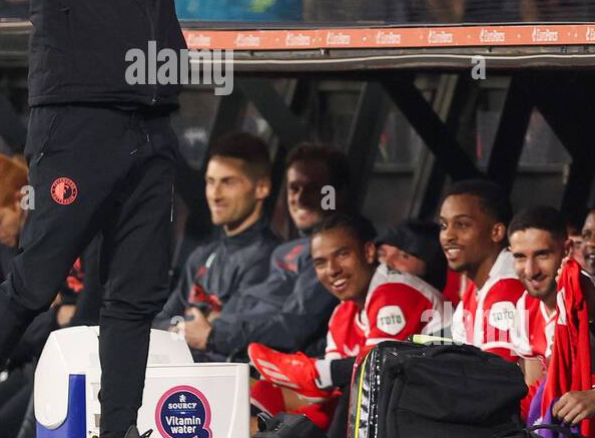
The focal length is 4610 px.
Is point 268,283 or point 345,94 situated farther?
point 345,94

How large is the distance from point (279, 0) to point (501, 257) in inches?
113

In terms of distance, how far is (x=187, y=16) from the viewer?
20.8 m

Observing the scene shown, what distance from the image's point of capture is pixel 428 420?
53.9 ft

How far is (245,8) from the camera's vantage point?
20.6 metres

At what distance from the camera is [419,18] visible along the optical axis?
1926 centimetres

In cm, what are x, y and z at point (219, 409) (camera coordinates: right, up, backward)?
(-30, -73, -1771)

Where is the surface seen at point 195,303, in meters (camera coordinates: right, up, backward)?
(-0.44, -0.36, -19.81)

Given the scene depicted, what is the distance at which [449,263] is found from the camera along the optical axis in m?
18.5

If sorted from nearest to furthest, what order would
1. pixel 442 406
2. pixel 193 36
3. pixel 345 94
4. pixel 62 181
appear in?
pixel 62 181, pixel 442 406, pixel 193 36, pixel 345 94

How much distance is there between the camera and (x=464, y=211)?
721 inches

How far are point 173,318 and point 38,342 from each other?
599 mm

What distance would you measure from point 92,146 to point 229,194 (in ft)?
23.5

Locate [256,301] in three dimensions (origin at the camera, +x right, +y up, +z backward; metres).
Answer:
(-0.17, -0.35, -19.48)

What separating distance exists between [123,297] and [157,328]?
6.48 meters

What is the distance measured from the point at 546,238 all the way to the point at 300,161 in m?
3.10

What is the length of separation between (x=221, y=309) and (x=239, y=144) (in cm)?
85

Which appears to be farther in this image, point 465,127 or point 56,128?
point 465,127

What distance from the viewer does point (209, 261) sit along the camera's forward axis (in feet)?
66.5

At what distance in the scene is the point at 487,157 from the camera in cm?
2153

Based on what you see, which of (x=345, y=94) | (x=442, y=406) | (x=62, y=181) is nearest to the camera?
(x=62, y=181)

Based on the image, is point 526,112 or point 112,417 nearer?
point 112,417

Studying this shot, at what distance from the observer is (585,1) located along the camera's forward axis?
18396 millimetres
